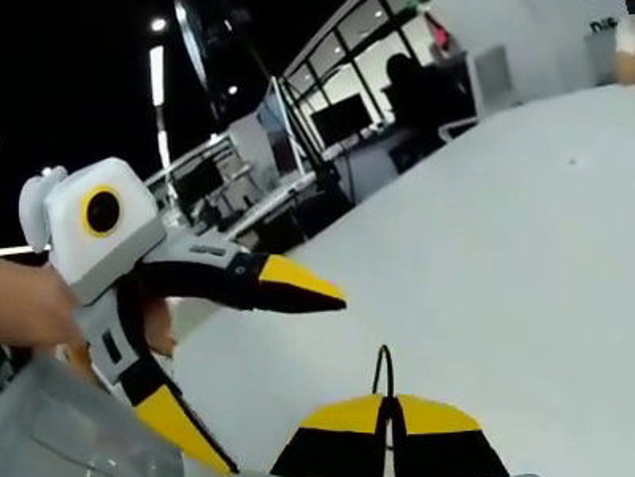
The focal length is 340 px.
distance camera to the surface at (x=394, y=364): 246 mm
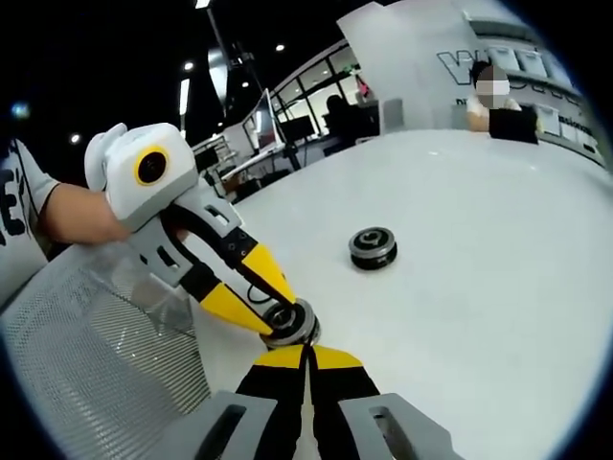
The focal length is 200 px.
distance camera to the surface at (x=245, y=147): 4337 mm
